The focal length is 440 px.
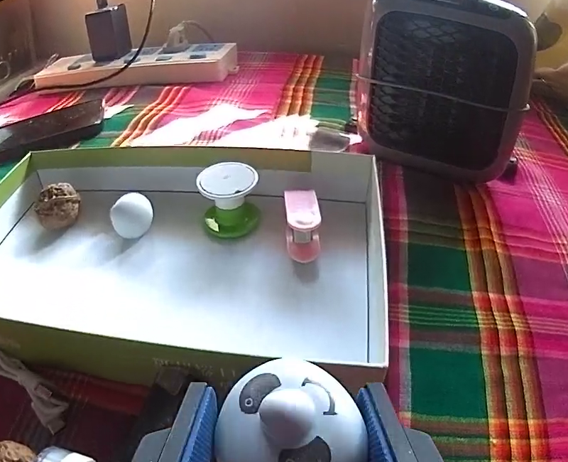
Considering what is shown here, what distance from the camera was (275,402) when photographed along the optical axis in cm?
10.0

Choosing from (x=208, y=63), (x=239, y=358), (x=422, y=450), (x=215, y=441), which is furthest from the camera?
(x=208, y=63)

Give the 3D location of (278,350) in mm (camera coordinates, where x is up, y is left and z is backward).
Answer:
(-53, 2, -190)

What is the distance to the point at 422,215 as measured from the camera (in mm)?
270

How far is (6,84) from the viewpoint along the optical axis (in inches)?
21.53

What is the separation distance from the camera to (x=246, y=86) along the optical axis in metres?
0.44

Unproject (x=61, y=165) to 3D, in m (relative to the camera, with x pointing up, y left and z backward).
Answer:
(0.050, 0.157, -0.281)

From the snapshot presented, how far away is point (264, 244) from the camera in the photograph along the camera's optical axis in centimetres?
24.4

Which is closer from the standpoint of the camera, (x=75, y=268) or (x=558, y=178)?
(x=75, y=268)

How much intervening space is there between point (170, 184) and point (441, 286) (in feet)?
0.59

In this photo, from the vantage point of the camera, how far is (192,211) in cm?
26.9

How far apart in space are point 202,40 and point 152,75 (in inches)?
4.45

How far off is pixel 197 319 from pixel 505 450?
0.506ft

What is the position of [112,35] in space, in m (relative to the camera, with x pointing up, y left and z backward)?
(0.237, 0.199, -0.454)

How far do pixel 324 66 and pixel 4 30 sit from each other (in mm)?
492

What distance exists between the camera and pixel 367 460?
98 mm

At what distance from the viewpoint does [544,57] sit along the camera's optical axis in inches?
16.83

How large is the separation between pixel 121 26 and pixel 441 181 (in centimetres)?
41.0

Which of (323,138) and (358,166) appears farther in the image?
(323,138)

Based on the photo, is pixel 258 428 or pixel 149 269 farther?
pixel 149 269

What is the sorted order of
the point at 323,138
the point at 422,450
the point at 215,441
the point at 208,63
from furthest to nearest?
the point at 208,63
the point at 323,138
the point at 215,441
the point at 422,450

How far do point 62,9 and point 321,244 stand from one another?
62.8 centimetres

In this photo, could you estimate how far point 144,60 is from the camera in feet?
1.50
